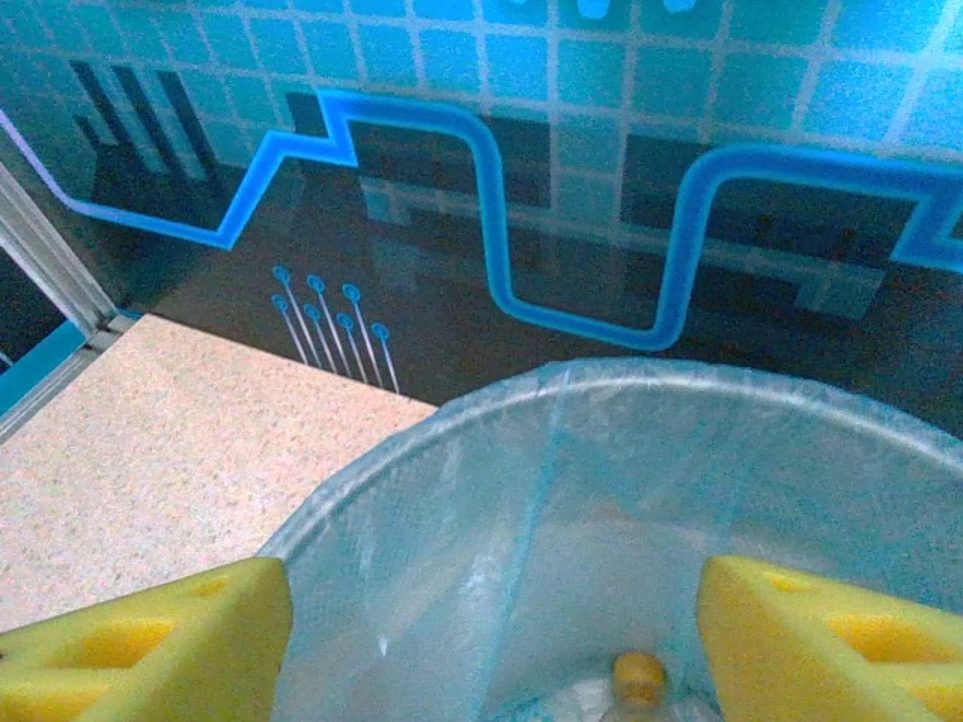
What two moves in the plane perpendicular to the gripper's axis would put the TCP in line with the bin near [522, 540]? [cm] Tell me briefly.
You'd move 1.4 centimetres to the right and 9.8 centimetres down.

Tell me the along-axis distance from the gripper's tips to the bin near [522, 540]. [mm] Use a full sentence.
To be level with the bin near [522, 540], the gripper must still advance 116 millimetres.

